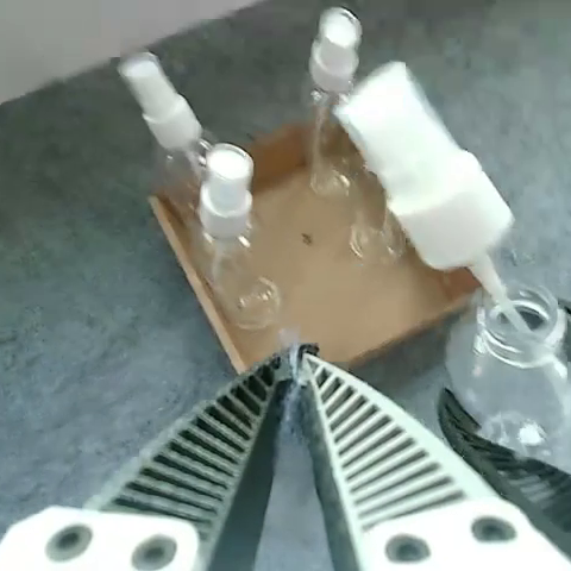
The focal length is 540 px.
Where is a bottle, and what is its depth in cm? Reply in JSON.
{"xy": [248, 296], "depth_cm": 35.5}
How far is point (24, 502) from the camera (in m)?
0.31
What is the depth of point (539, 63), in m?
0.42
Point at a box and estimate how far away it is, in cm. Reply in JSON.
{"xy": [349, 306], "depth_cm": 35.1}
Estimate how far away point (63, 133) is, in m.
0.41
